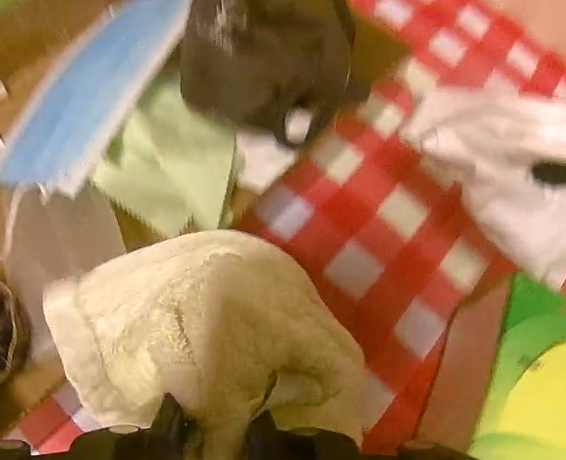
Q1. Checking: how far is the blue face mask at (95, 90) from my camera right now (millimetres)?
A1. Roughly 294 mm.

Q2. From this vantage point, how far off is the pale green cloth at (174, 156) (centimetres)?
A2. Looks like 28.3 cm.

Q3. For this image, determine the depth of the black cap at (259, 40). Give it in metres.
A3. Around 0.293 m.

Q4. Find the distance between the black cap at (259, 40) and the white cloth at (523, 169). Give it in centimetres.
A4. It's about 16.4 cm.

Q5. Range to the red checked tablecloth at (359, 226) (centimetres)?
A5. It's about 32.9 cm away.

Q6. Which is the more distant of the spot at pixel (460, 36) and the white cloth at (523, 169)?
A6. The spot at pixel (460, 36) is farther.

